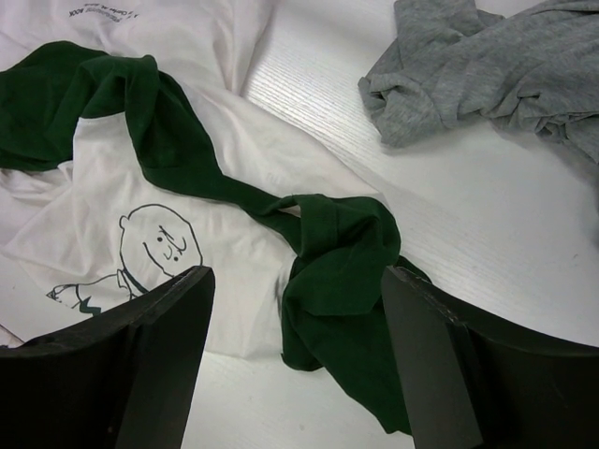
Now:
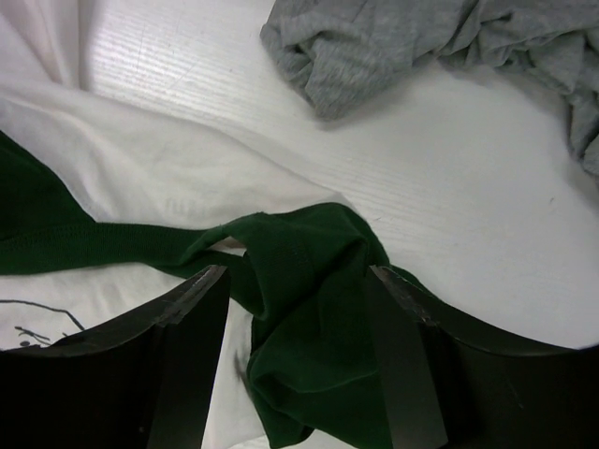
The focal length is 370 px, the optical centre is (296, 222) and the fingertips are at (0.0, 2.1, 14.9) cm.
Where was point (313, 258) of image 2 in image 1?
[339, 223]
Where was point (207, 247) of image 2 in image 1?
[281, 208]
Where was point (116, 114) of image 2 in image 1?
[254, 113]
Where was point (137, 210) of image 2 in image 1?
[248, 175]
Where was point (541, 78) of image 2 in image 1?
[572, 148]
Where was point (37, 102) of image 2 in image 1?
[215, 99]
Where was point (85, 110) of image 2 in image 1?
[237, 108]
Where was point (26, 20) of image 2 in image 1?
[224, 53]
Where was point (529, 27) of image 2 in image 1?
[553, 105]
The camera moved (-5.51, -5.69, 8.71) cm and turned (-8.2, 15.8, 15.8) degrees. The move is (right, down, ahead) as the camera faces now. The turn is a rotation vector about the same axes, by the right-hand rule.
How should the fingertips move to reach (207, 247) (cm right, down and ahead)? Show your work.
Same point in image 1: (281, 208)
Lens distortion: small
With the camera's turn undone = (281, 208) rotated by (8.2, -15.8, -15.8) degrees = (164, 172)
Parallax in y = 172 - 247 = -75 px
Pixels from centre = 172 - 222 = -50 px
Depth = (focal length * move down - pixels from centre * move ahead) / parallax = (370 * (-5.69) - (-50) * 8.71) / (-75) = (-2105.3 - (-435.5)) / (-75) = -1669.8 / (-75) = 22.3 cm
Right of the camera = (x - centre x) * depth / focal length = (207 - 296) * 22.3 / 370 = -5.4 cm
Down from the camera = (y - centre y) * depth / focal length = (247 - 222) * 22.3 / 370 = 1.5 cm
Offset = (right, down, depth) - fingertips = (-5.4, 1.5, 22.3) - (0.0, 2.1, 14.9) = (-5.4, -0.6, 7.4) cm
Between the fingers? no
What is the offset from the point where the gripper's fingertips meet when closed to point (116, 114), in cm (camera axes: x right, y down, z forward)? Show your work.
Same point in image 1: (254, 113)
Lens distortion: small
With the camera's turn undone = (254, 113) rotated by (8.2, -15.8, -15.8) degrees = (99, 74)
Parallax in y = 74 - 114 = -40 px
Pixels from centre = 74 - 222 = -148 px
Depth = (focal length * move down - pixels from centre * move ahead) / parallax = (370 * (-5.69) - (-148) * 8.71) / (-40) = (-2105.3 - (-1289.08)) / (-40) = -816.22 / (-40) = 20.4 cm
Right of the camera ~ -10.1 cm
Down from the camera ~ -6.1 cm
Offset = (right, down, depth) - fingertips = (-10.1, -6.1, 20.4) - (0.0, 2.1, 14.9) = (-10.1, -8.2, 5.5) cm
Between the fingers? no
